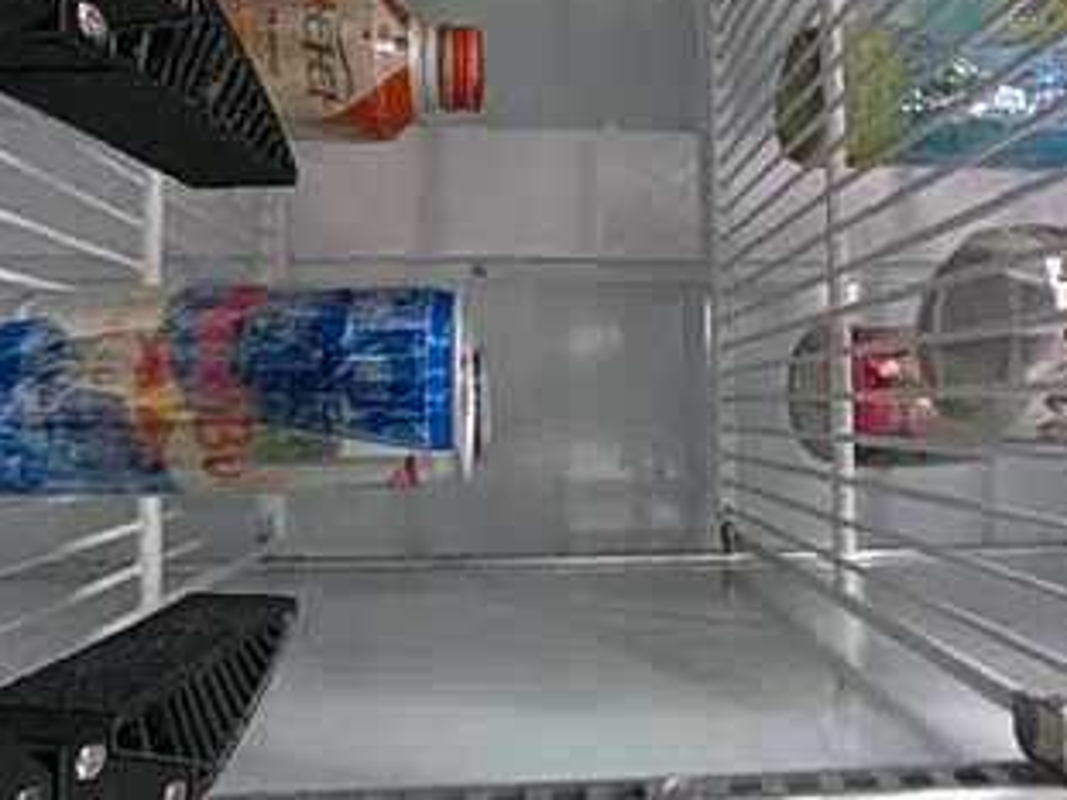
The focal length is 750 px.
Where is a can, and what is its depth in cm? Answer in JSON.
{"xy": [145, 389], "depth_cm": 16.9}
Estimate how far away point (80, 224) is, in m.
0.44
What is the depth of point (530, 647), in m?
0.29
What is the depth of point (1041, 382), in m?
0.18
